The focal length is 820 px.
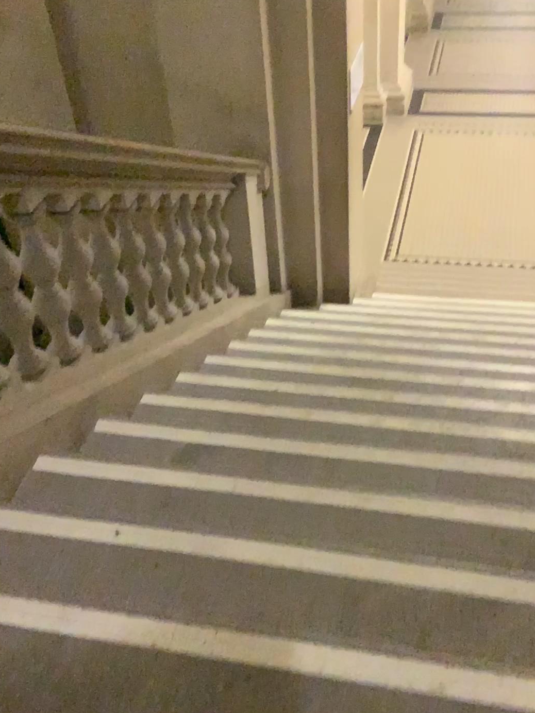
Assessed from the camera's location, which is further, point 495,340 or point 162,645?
point 495,340

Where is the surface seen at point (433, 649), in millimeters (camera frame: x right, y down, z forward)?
(264, 466, 1276)

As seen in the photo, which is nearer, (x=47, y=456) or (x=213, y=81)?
(x=47, y=456)

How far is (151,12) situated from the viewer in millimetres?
4122

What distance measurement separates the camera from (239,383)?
10.2 feet

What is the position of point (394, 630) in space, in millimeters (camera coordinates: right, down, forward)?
(211, 454, 1334)

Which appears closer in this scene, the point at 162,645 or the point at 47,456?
the point at 162,645

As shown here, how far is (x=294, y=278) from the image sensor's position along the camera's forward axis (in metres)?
4.93

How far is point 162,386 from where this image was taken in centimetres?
297

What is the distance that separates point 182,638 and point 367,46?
424 cm

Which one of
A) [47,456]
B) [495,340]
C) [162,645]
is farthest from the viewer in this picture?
[495,340]

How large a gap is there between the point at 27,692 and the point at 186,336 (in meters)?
2.14

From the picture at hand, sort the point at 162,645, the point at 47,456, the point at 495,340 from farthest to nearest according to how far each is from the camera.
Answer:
the point at 495,340 > the point at 47,456 > the point at 162,645

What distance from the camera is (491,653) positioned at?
1356 millimetres

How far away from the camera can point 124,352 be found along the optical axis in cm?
292

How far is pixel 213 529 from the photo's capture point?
191 centimetres

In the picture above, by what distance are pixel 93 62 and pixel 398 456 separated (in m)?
3.04

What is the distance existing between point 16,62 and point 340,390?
2.66 m

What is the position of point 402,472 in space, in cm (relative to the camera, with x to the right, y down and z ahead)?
(37, 32, 223)

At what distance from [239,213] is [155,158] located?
1.31 meters

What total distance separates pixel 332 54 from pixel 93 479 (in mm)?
3111

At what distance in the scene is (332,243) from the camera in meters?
5.01

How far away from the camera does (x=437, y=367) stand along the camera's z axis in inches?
135
